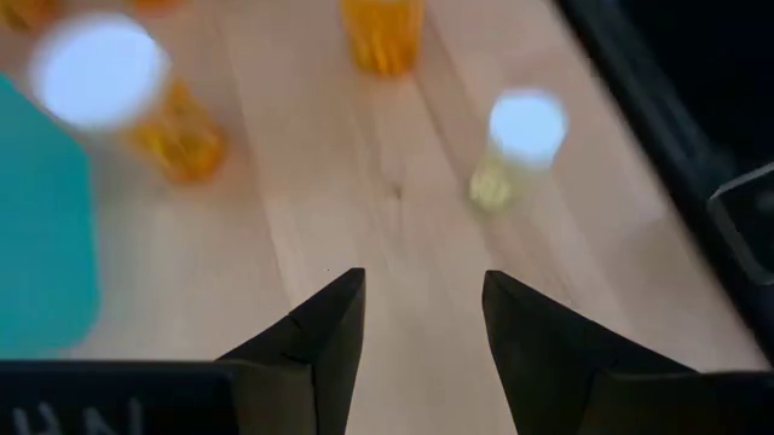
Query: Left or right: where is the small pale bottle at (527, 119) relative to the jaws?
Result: right
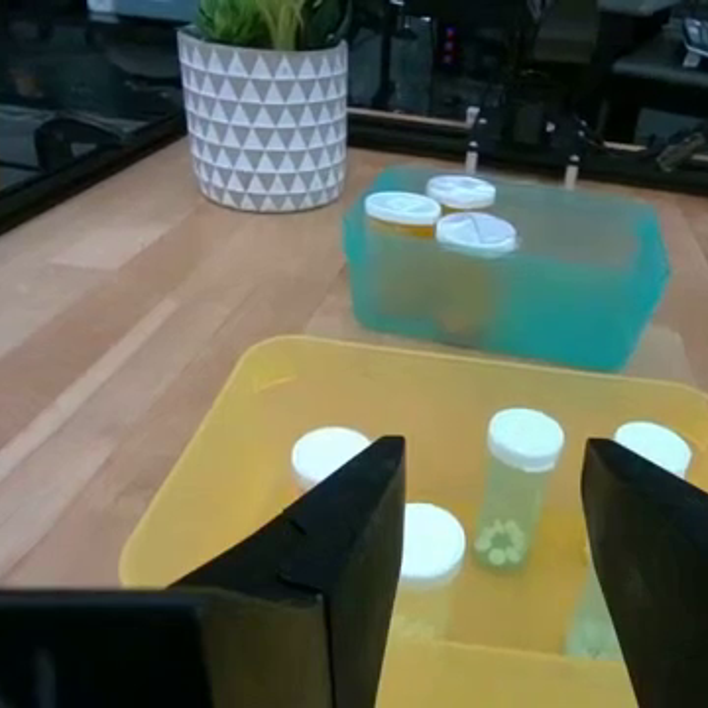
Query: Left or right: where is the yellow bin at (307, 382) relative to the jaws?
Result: left
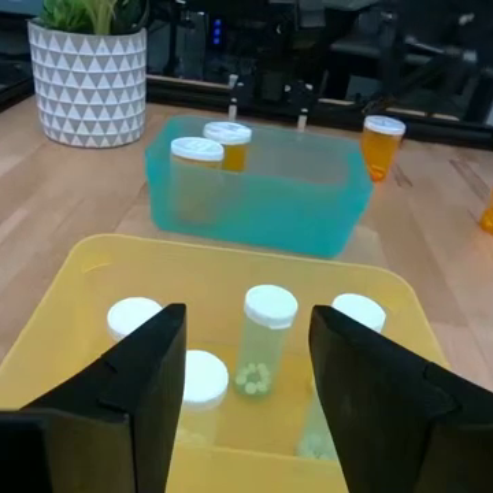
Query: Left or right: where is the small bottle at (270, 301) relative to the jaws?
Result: right
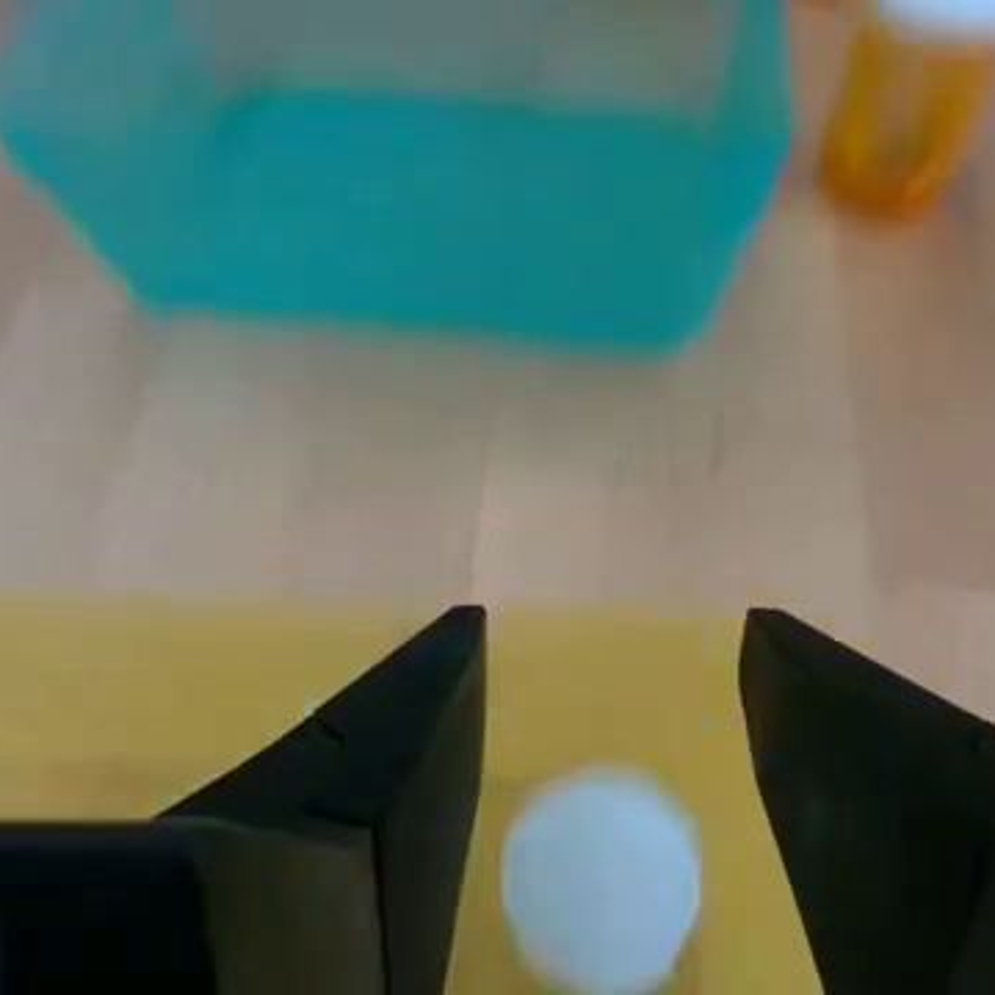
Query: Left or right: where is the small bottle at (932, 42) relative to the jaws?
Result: right
